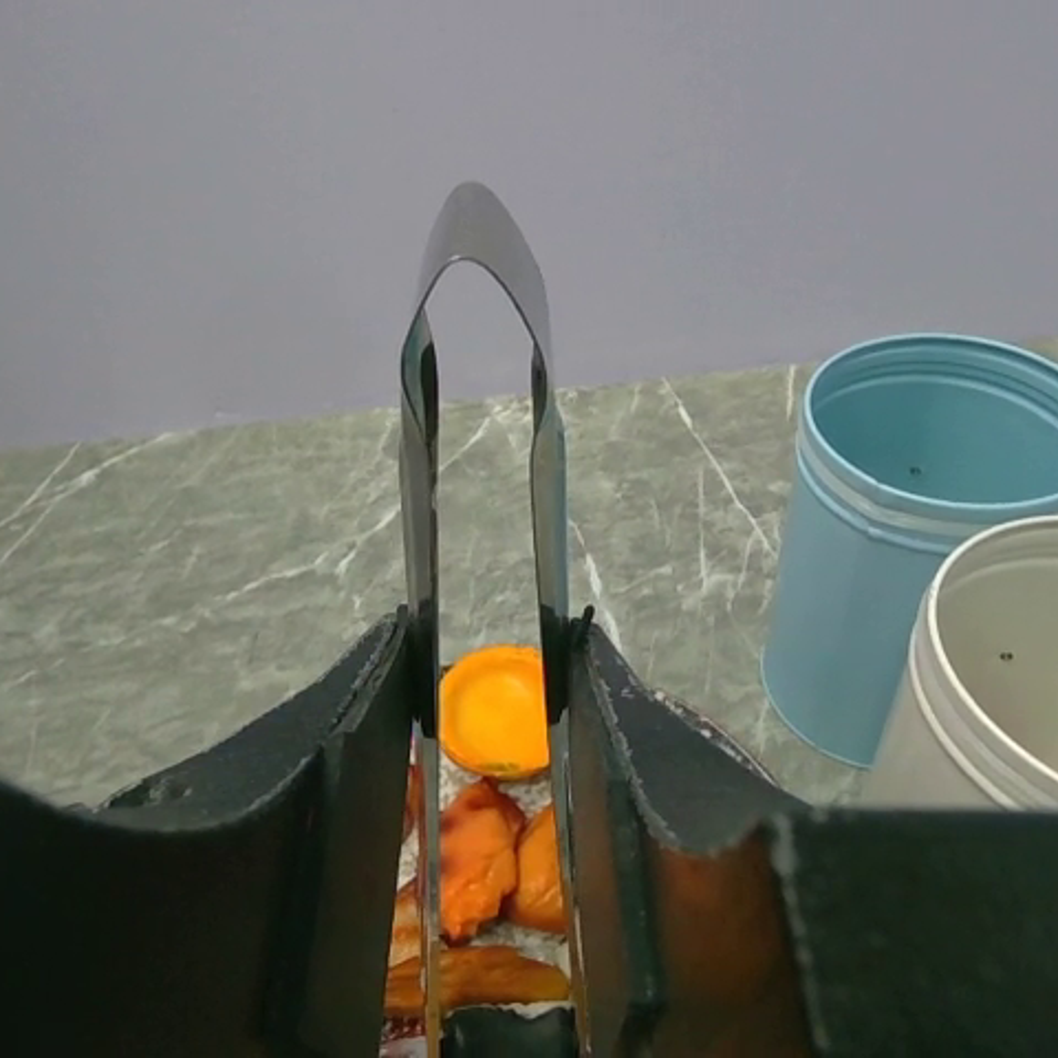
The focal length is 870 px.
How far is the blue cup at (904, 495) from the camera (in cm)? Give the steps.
Real span ≈ 17.1 cm
Edges: (763, 662), (1027, 351)
Apparent span = sqrt((1027 - 763)^2 + (662 - 351)^2) = 408 px
Depth = focal length * real span / apparent span = 870 * 17.1 / 408 = 36.5 cm
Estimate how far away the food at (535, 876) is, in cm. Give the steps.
Real span ≈ 4.1 cm
Edges: (535, 818), (535, 929)
Apparent span = 929 - 818 = 111 px
Depth = focal length * real span / apparent span = 870 * 4.1 / 111 = 32.1 cm
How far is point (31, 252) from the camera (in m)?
0.532
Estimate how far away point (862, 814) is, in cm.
3.4
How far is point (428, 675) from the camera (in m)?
0.135
